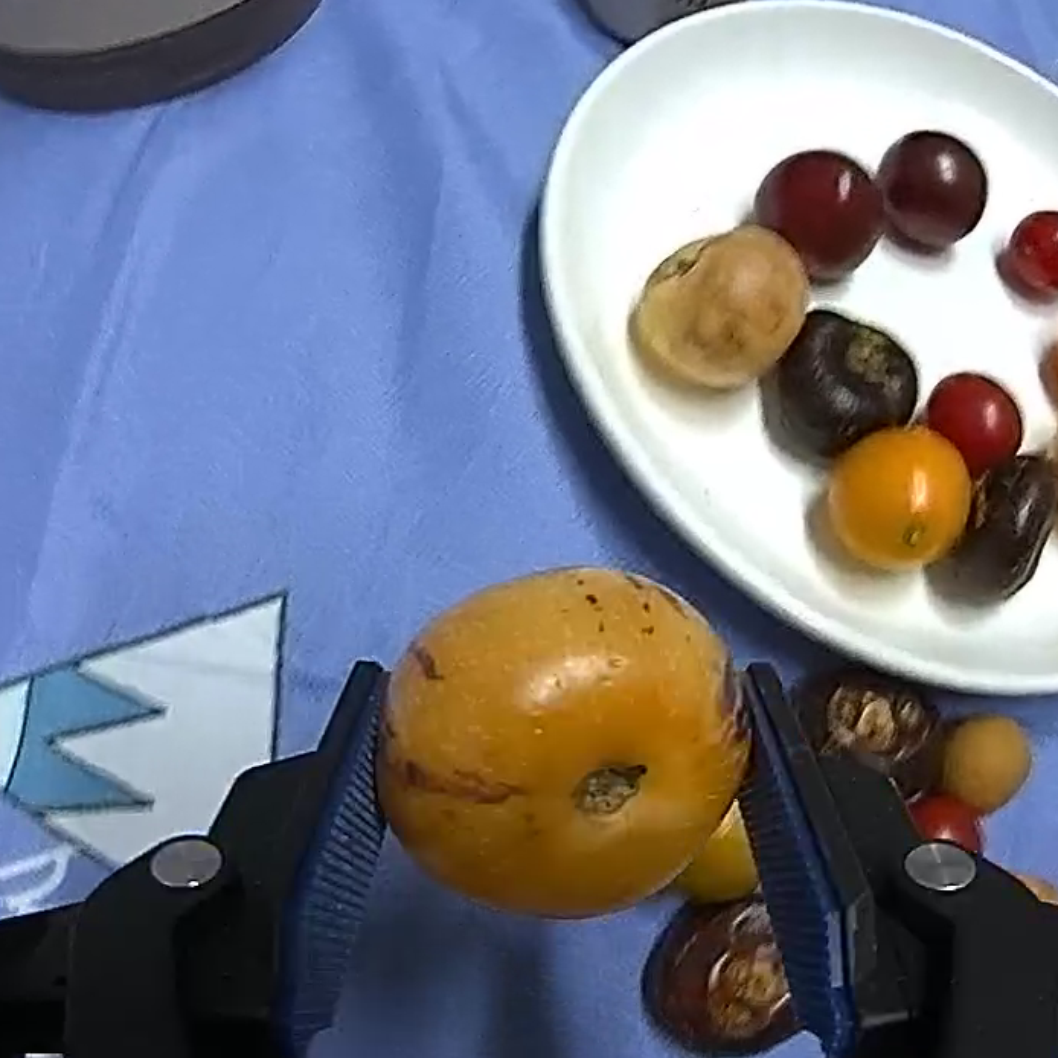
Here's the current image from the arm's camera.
Prompt: From this photo, how wide is the yellow-orange speckled fruit @ (566,743)?
(1) 1.0 centimeters
(2) 2.0 centimeters
(3) 8.0 centimeters
(4) 4.0 centimeters
Response: (4) 4.0 centimeters

Prompt: Which lies at a shorter distance from the camera: the white oval plate or the cloth @ (177,406)?
(1) the white oval plate
(2) the cloth
Response: (2) the cloth

Prompt: Depth of the yellow-orange speckled fruit @ (566,743) from the viewer?
(1) 9.2 centimeters
(2) 5.1 centimeters
(3) 16.7 centimeters
Response: (1) 9.2 centimeters

